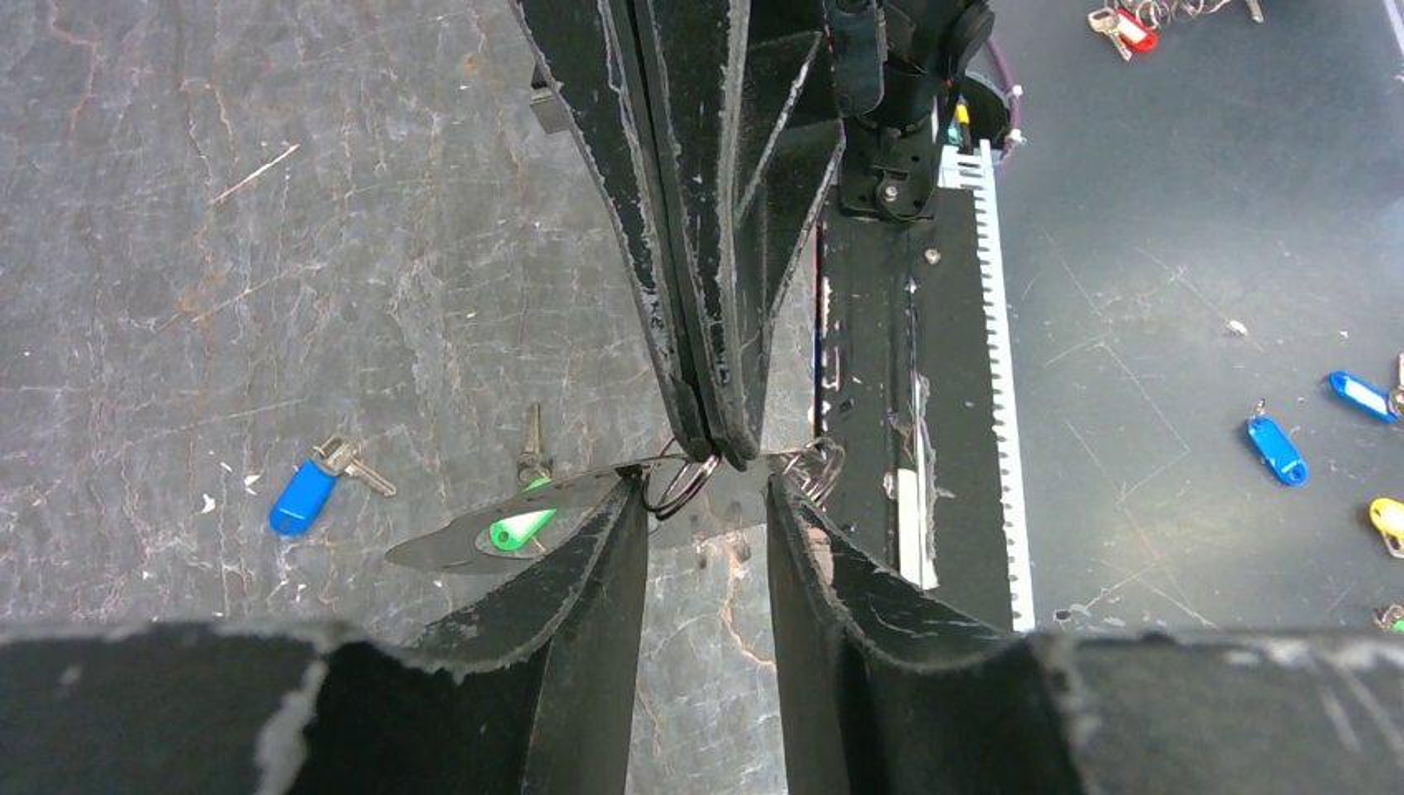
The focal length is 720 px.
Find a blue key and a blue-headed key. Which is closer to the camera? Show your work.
Blue key: pixel (300, 504), depth ≈ 40.1 cm
Blue-headed key: pixel (1270, 439), depth ≈ 46.3 cm
Depths: 40.1 < 46.3
Closer to the camera: blue key
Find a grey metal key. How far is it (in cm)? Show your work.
Position in the image: (333, 454)
Edges: (322, 446), (396, 492)
Size in the image = √((396 − 322)² + (492 − 446)²) = 87 px
Actual size ≈ 5.3 cm
Depth = focal length × actual size / size in the image = 720 × 5.3 / 87 = 43.9 cm
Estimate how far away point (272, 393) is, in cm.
43.1
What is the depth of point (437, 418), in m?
0.434
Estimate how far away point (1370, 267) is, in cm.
52.9
